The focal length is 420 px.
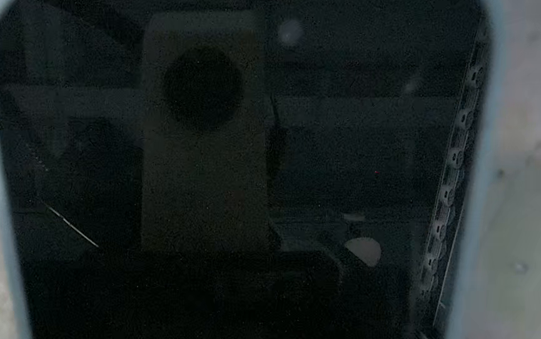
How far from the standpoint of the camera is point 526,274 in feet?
0.29

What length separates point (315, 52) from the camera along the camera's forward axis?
7.4 cm

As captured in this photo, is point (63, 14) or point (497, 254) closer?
point (63, 14)

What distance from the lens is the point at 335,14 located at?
7.4 cm

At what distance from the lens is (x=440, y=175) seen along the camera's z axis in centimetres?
8.2

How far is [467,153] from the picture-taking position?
8.2cm

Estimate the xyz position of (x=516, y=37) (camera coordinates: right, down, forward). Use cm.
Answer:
(3.8, -1.9, 8.1)

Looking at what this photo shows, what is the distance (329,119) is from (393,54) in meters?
0.01

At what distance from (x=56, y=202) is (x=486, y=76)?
0.246 ft

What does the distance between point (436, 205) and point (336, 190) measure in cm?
1.8

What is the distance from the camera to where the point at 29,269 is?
70 millimetres

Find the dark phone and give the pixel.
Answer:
(220, 240)

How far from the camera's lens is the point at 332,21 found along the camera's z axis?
0.244 ft

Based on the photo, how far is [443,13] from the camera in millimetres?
77

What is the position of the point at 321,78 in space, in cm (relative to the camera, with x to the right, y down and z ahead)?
(0.8, -1.3, 7.5)
